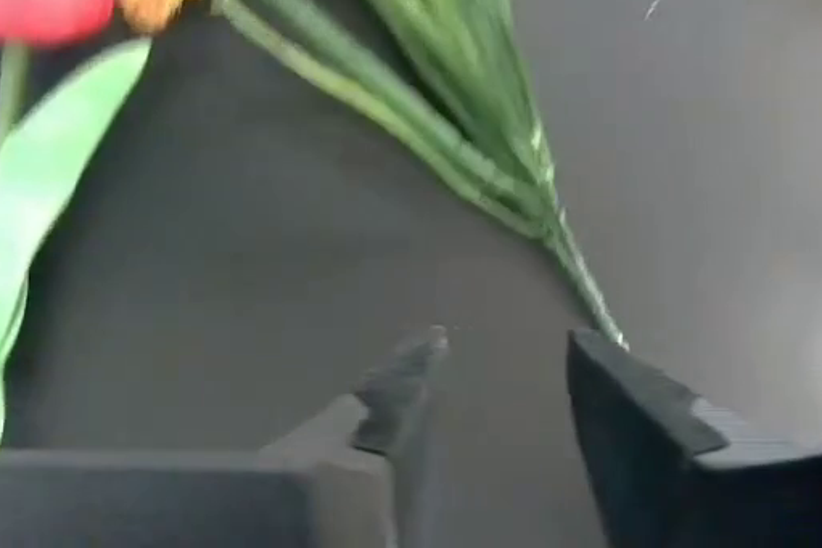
Prompt: Moving forward 5 cm along where it's aimed, does the hand stay short of the thin green stem at column 16, row 50? Return a boolean.
Response: false

Prompt: For the thin green stem at column 16, row 50, what's the left/right correction for the gripper? I need it in cm.
Response: left by 11.1 cm

Prompt: For alignment with the red tulip, what lateral step should the arm take? I need it in cm.
Response: left by 9.5 cm

Prompt: The red tulip: how far in front of the fingers, along the direction the hand points? I need it in cm.
Response: 1.6 cm

Prompt: Gripper-frame vertical error to the thin green stem at column 16, row 50? I need it in cm.
Response: up by 6.1 cm

